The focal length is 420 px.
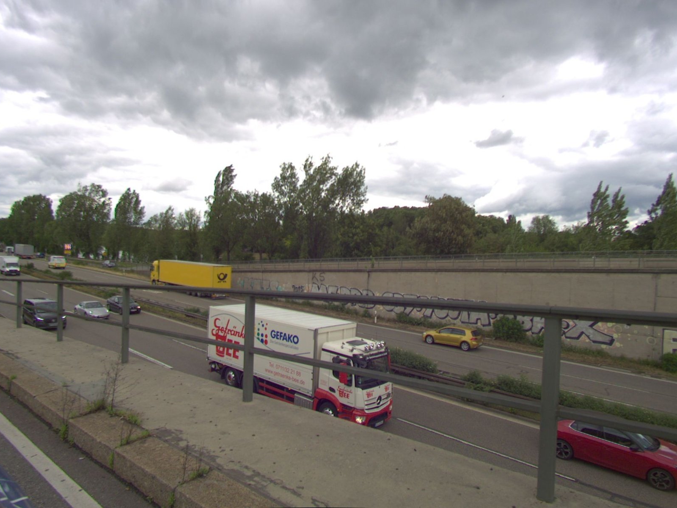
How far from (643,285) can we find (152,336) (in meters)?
32.7

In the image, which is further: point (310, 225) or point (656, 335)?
point (310, 225)

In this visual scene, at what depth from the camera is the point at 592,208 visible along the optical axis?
128 ft

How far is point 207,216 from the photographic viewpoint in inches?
2773

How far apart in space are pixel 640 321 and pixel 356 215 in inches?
1349

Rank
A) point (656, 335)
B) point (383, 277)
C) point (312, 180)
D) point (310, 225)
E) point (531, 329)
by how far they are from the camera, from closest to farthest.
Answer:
point (656, 335) < point (531, 329) < point (383, 277) < point (310, 225) < point (312, 180)

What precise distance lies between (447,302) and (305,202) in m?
36.8

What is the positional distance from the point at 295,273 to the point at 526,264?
23.5m

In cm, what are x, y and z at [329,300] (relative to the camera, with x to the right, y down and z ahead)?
(-102, 475, 4432)

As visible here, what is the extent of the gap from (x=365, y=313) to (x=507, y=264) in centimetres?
1376

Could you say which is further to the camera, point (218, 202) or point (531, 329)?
point (218, 202)

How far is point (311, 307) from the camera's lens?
45.5 meters

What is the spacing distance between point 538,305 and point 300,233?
4665 centimetres

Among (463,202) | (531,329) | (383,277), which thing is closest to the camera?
(531,329)

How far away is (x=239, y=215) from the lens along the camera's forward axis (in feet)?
211

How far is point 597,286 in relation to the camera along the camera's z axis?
29.3 m

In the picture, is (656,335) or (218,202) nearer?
(656,335)

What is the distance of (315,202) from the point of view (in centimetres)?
6364

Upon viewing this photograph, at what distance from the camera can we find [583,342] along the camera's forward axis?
29742 millimetres

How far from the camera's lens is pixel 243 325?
59.9 ft

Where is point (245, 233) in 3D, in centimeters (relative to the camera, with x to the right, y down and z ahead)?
(-1383, -301, 6174)

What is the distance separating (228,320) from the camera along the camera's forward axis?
18978 millimetres

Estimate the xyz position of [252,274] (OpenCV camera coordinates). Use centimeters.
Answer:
(-1091, 245, 5284)
